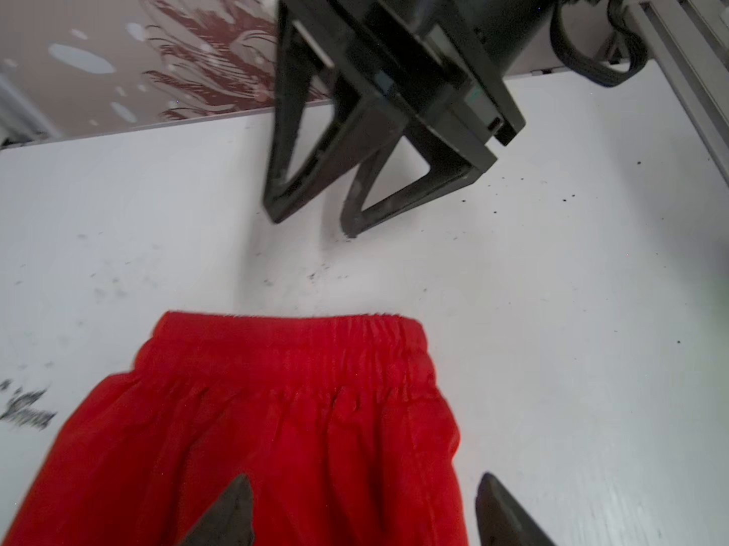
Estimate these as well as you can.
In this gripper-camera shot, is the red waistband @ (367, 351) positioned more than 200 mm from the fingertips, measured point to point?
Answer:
No
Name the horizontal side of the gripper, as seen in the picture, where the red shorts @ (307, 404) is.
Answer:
left
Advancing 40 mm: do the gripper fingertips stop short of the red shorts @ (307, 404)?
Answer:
Yes
